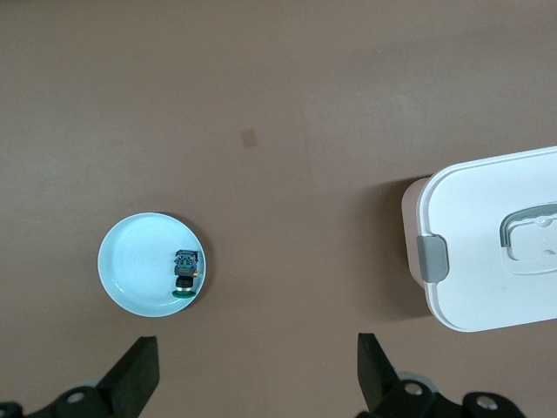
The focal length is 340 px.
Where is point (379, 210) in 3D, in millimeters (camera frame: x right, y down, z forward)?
(174, -4, 596)

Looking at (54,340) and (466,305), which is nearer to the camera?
(466,305)

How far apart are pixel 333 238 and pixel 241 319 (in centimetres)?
22.3

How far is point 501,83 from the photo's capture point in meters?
0.57

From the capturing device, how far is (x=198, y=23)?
1.804 ft

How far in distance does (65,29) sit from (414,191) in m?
0.61

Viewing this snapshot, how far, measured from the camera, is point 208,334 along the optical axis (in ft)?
2.02

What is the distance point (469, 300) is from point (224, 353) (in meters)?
0.42

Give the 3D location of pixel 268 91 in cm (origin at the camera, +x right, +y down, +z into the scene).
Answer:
(-2.1, -20.5, 56.6)

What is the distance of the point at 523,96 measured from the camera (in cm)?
57.7

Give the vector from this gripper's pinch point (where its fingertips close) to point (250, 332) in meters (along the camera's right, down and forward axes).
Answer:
(-0.047, 0.157, 0.453)

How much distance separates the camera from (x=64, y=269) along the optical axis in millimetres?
595

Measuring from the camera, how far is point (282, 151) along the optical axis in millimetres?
579

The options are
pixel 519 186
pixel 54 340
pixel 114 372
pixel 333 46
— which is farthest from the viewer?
pixel 54 340

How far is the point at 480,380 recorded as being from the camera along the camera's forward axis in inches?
25.19

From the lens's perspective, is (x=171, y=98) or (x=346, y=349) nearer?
(x=171, y=98)

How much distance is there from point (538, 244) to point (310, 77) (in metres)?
0.42

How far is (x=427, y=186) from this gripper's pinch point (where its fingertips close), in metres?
0.36

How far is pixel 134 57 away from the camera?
1.816 feet

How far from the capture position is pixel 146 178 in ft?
1.90

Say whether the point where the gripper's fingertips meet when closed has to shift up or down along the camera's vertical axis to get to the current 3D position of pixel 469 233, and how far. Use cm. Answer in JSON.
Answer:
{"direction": "up", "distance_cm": 3.4}

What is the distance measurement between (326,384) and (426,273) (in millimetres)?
323

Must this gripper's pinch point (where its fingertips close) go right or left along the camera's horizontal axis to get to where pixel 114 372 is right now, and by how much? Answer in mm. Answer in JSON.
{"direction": "left", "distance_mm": 48}

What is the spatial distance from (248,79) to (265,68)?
0.113 ft

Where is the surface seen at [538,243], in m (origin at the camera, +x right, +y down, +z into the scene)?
(0.342, 0.041, 0.445)

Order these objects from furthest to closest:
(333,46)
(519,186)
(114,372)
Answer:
(333,46)
(519,186)
(114,372)

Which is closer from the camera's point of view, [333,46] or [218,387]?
[333,46]
